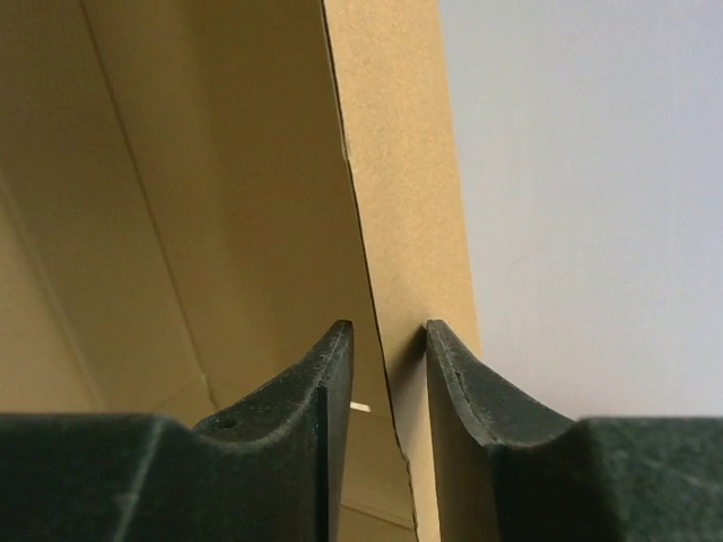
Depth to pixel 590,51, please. Pixel 590,51 sits about 16.3 inches away.
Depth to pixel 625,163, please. Pixel 625,163 sits about 16.4 inches away.
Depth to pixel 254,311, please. Pixel 254,311 sits about 9.8 inches away.
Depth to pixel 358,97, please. Pixel 358,97 sits about 4.7 inches away.
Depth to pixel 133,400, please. Pixel 133,400 sits about 10.3 inches away.
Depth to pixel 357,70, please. Pixel 357,70 sits about 4.7 inches away.
